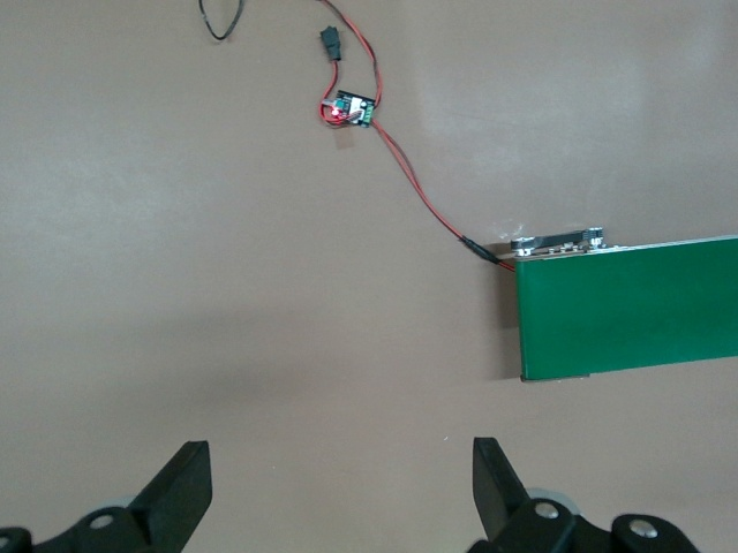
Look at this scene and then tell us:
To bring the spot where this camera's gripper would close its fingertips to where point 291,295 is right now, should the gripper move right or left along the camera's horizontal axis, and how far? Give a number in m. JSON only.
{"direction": "left", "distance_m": 0.099}

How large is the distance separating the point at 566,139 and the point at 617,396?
363 mm

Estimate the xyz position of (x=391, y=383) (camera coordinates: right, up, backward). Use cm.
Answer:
(2.6, -14.1, -62.2)

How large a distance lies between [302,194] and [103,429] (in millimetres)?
439

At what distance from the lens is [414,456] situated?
639 millimetres

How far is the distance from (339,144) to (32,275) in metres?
0.45

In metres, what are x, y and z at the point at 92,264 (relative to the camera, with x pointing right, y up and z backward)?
(-0.376, 0.023, -0.595)

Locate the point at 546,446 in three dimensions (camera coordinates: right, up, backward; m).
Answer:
(0.249, -0.237, -0.637)

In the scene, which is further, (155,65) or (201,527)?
(201,527)

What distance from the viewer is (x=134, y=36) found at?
0.55 metres

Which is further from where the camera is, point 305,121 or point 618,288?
point 305,121

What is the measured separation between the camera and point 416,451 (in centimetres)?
63.7

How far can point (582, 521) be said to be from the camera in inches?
4.22

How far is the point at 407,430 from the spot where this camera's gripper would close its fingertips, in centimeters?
49.5

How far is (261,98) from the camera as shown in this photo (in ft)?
1.85

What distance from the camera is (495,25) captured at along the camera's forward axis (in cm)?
55.3

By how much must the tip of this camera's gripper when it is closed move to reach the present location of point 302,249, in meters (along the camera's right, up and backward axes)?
(-0.083, 0.105, -0.430)

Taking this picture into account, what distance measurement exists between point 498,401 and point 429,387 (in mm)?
100

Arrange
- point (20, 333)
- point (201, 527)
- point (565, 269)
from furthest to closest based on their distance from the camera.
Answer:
point (201, 527) → point (20, 333) → point (565, 269)

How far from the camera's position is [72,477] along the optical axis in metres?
0.64

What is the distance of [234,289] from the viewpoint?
23.68 inches

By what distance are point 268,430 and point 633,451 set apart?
0.53 m

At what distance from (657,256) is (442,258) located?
0.26m

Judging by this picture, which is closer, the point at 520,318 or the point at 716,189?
the point at 520,318

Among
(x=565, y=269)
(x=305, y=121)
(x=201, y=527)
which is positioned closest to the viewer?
(x=565, y=269)

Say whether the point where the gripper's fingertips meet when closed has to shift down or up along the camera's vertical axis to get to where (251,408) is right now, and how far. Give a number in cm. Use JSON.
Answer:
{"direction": "down", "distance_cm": 11.6}

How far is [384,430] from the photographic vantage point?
633 mm
